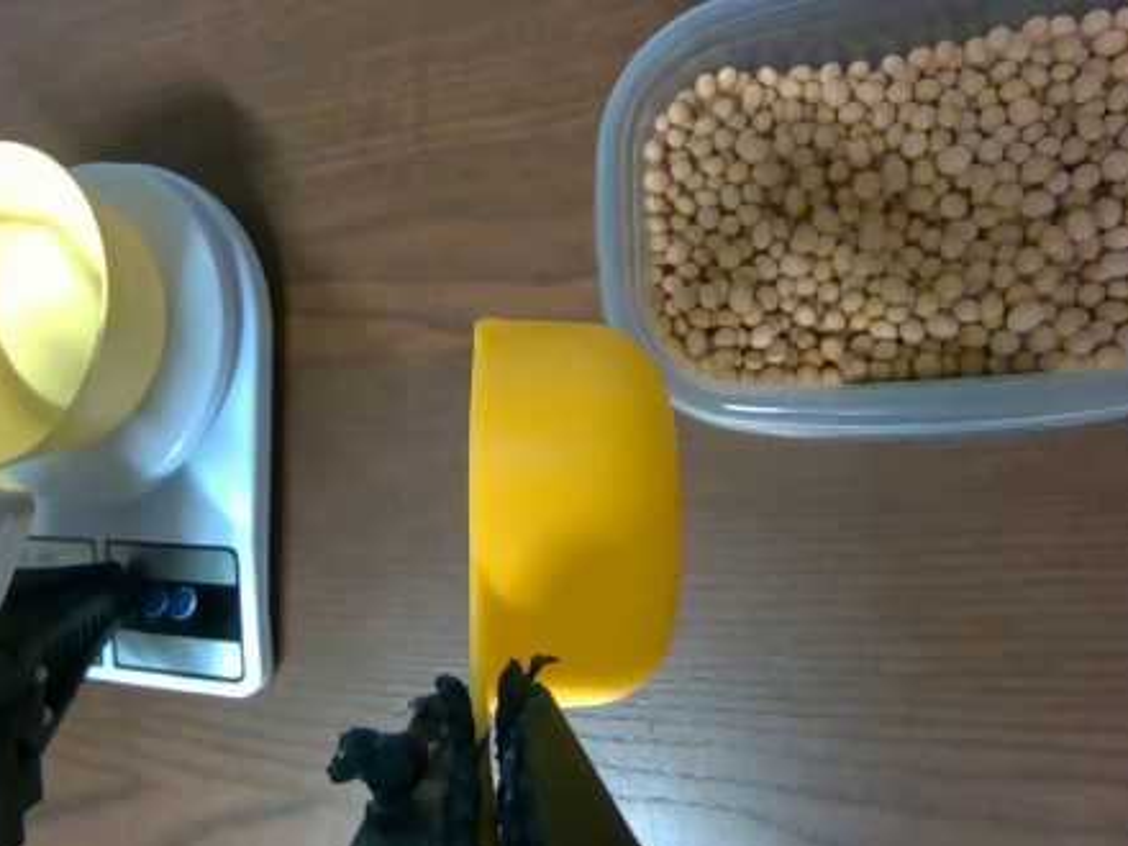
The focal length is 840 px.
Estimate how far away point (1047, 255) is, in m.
0.21
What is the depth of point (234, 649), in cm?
33.2
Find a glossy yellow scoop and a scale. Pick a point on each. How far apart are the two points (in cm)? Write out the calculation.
Glossy yellow scoop: pixel (575, 460), depth ≈ 11.0 cm
Scale: pixel (152, 501), depth ≈ 34.2 cm
Offset across the image ≈ 14.3 cm
Depth offset = 34.2 - 11.0 = 23.2 cm
Distance = sqrt(offset across the image^2 + depth offset^2) = sqrt(14.3^2 + 23.2^2) = 27.3 cm
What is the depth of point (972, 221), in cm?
21.8
